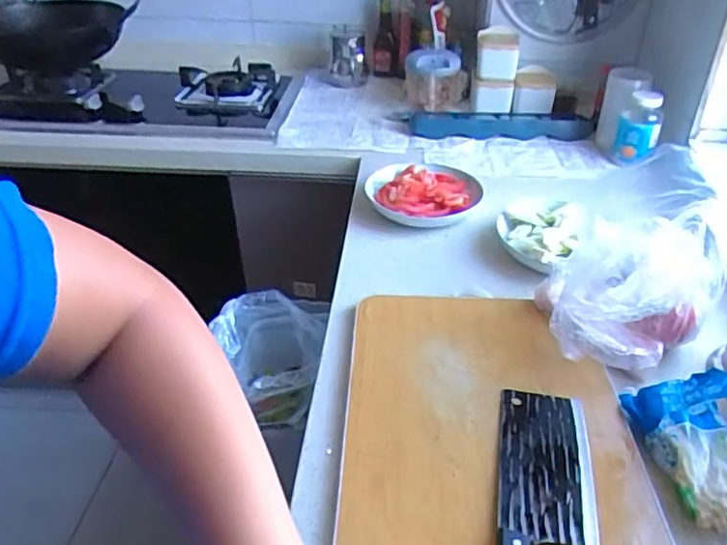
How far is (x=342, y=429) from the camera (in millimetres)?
624

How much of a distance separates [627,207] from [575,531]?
41.1 cm

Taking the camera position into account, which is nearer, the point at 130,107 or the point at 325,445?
the point at 325,445

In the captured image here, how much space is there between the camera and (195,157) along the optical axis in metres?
1.249

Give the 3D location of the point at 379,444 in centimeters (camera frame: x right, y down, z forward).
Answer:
(1.6, 17.1, 60.5)

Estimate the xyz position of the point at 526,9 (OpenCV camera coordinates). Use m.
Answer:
(0.395, -0.639, 1.450)

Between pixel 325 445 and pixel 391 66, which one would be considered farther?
pixel 391 66

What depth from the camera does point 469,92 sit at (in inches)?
56.55

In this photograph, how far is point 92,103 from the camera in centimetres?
136.9

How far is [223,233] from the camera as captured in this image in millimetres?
1404

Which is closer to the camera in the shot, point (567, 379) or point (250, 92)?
point (567, 379)

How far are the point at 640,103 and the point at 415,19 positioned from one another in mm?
600

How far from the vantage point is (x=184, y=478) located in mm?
313

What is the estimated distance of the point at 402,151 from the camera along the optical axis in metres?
1.247

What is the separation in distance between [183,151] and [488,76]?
0.698 m

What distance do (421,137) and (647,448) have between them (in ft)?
2.696

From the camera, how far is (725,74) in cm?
106.0

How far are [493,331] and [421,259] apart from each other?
0.188 meters

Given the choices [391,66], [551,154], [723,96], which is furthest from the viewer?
[391,66]

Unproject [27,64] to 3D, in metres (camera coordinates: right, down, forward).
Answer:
(-0.772, -0.480, 1.457)

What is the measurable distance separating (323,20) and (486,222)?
35.98 inches

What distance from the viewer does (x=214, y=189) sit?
1315mm

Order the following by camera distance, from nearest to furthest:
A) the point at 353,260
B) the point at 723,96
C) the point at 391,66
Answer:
1. the point at 353,260
2. the point at 723,96
3. the point at 391,66
